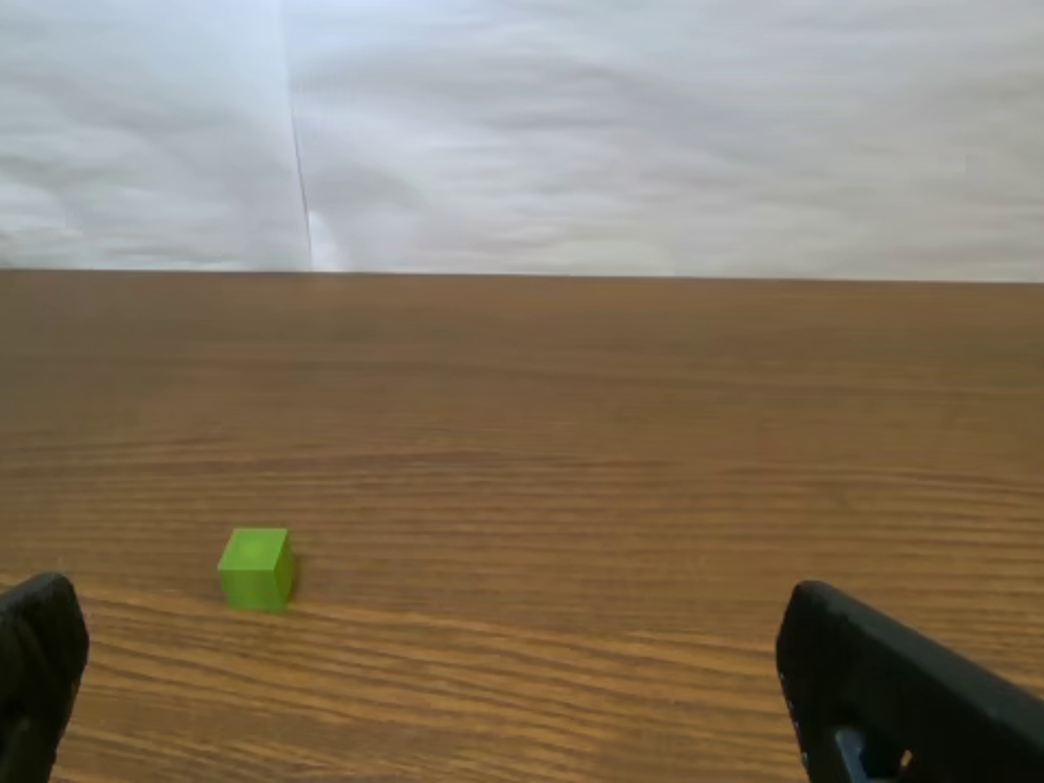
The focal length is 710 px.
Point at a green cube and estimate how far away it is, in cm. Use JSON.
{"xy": [259, 562], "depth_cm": 32.3}
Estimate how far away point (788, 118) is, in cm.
54.0
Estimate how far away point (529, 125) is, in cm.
57.2
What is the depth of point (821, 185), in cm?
56.3
